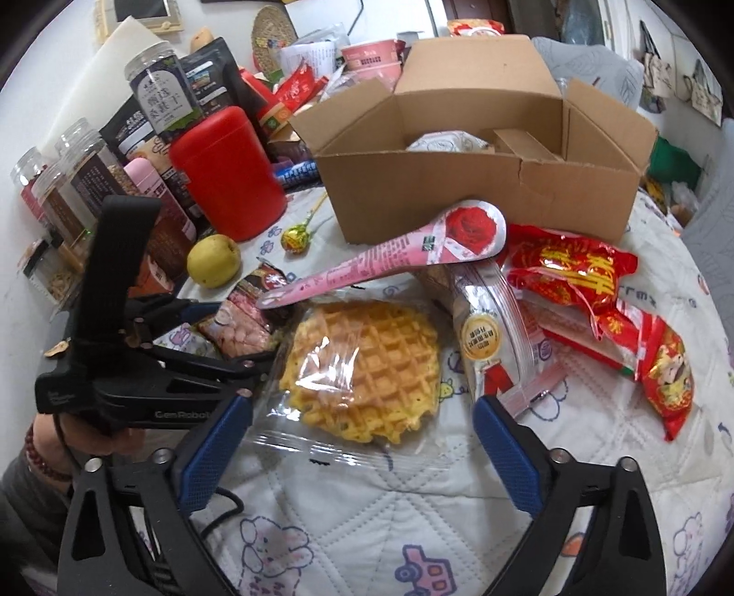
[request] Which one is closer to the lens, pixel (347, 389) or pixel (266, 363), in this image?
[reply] pixel (347, 389)
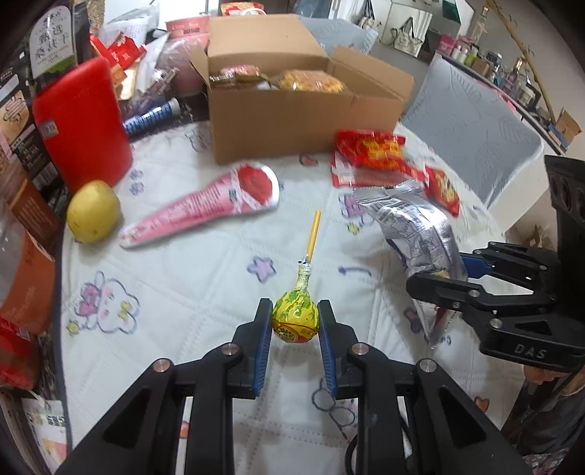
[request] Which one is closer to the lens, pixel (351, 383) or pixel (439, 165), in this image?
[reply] pixel (351, 383)
